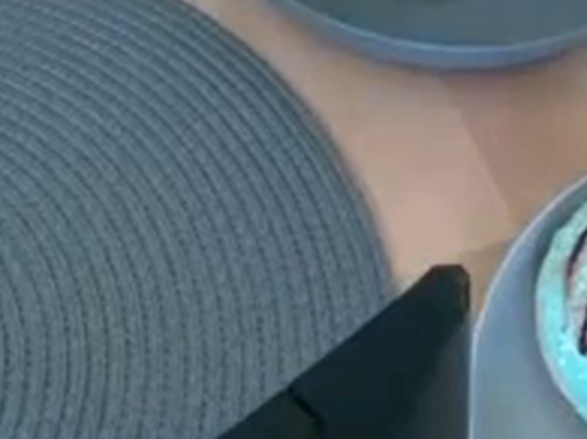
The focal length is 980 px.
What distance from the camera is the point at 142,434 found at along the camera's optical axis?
28.6 centimetres

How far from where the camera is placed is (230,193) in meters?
0.325

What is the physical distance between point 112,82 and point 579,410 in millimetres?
190

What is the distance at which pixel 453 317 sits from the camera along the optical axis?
3.53 inches

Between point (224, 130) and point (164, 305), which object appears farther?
point (224, 130)

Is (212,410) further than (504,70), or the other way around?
(504,70)

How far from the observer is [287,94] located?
1.132ft

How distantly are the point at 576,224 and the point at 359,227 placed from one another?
7.0 cm

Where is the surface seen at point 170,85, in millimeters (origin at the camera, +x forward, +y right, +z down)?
(348, -40, -46)

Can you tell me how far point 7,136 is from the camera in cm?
33.9

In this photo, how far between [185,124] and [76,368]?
0.088 metres

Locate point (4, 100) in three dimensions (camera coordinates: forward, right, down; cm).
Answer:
(34.7, -9.1, -4.0)

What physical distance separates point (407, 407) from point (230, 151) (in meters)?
0.265

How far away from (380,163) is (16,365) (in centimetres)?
12.4

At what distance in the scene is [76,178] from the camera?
33.0 cm

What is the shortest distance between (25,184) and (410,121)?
0.124 metres

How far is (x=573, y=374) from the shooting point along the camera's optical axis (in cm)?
26.5

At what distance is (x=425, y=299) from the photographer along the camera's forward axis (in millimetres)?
95

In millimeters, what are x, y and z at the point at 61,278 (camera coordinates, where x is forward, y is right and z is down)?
(312, -66, 17)

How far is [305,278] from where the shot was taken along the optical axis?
30.8 cm
